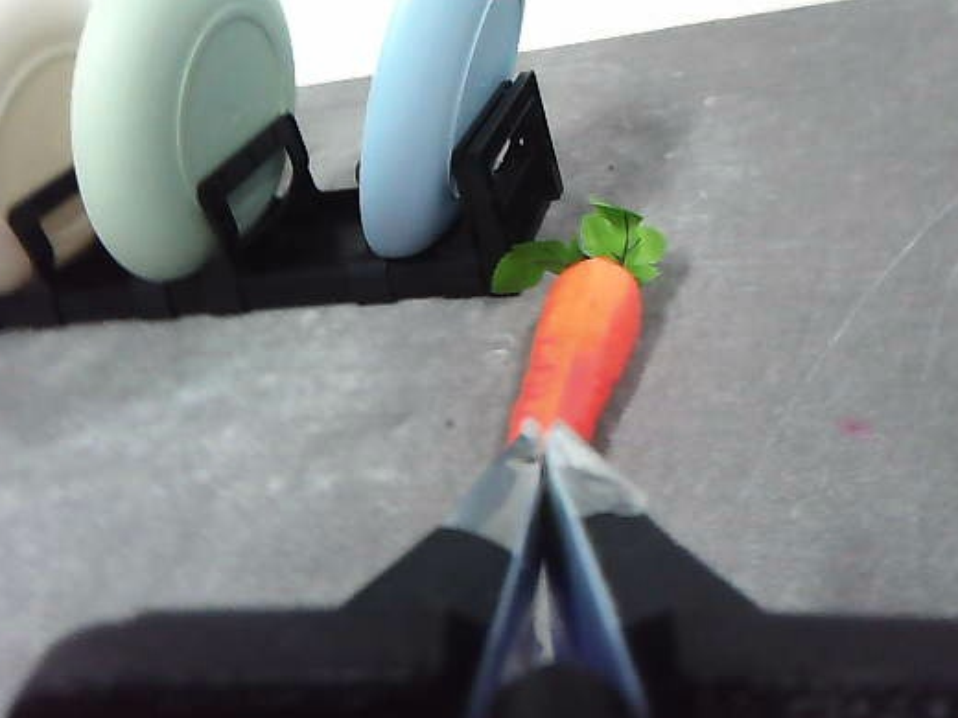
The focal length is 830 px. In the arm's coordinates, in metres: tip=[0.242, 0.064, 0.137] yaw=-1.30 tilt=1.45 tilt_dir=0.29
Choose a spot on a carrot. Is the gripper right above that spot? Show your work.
Carrot: at (577, 350)
Going straight down, the gripper lands: below the picture
Offset right in the picture ≈ -0.003 m
Offset up in the picture ≈ 0.167 m
Picture right, in the arm's axes = (cos(yaw), sin(yaw)) = (cos(-1.30), sin(-1.30)) = (0.267, -0.964)
Picture up, in the arm's axes = (-sin(yaw), cos(yaw)) = (0.964, 0.267)
Move = offset right · picture right + offset up · picture up = -0.003 · (0.267, -0.964) + 0.167 · (0.964, 0.267) = (0.160, 0.047) m
Target = tip + move = (0.242, 0.064) + (0.160, 0.047) = (0.402, 0.111) m
Length of the move = √(0.160² + 0.047²) = 0.167 m
Lined up (within 0.02 m)? 0.167 ≥ 0.02, so no
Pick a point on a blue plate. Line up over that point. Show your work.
Blue plate: at (441, 56)
Going straight down, the gripper lands: below the picture
Offset right in the picture ≈ -0.039 m
Offset up in the picture ≈ 0.243 m
Picture right, in the arm's axes = (cos(yaw), sin(yaw)) = (cos(-1.30), sin(-1.30)) = (0.267, -0.964)
Picture up, in the arm's axes = (-sin(yaw), cos(yaw)) = (0.964, 0.267)
Move = offset right · picture right + offset up · picture up = -0.039 · (0.267, -0.964) + 0.243 · (0.964, 0.267) = (0.224, 0.102) m
Target = tip + move = (0.242, 0.064) + (0.224, 0.102) = (0.466, 0.166) m
Length of the move = √(0.224² + 0.102²) = 0.246 m
Already lined up (within 0.02 m)? 0.246 ≥ 0.02, so no
